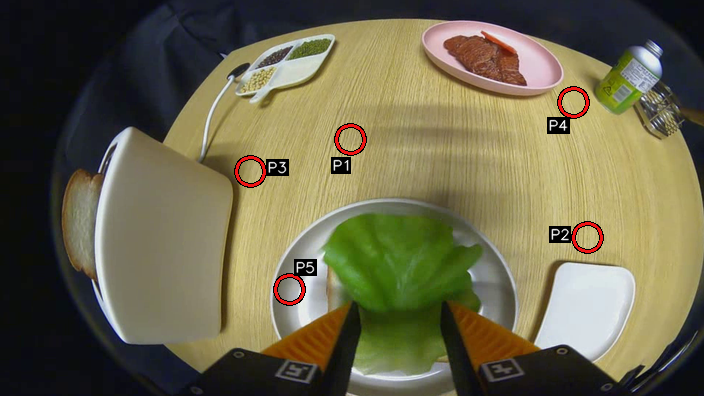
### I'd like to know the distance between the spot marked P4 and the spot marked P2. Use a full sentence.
The spot marked P4 and the spot marked P2 sit about 22.5 cm from each other.

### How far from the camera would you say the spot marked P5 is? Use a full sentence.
Seen from the camera, the spot marked P5 lies at a depth of 19.7 cm.

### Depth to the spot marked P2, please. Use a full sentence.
The range from the camera to the spot marked P2 is 14.8 cm.

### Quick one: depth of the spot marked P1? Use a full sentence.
Looking through the camera, the spot marked P1 is about 25.5 cm away.

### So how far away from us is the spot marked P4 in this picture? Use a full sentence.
The spot marked P4 appears at a camera distance of 19.9 cm.

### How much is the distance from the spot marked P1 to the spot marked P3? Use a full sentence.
Going straight from the spot marked P1 to the spot marked P3 covers 13.1 cm.

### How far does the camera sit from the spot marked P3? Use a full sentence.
In camera coordinates, the spot marked P3 has a depth of 27.9 cm.

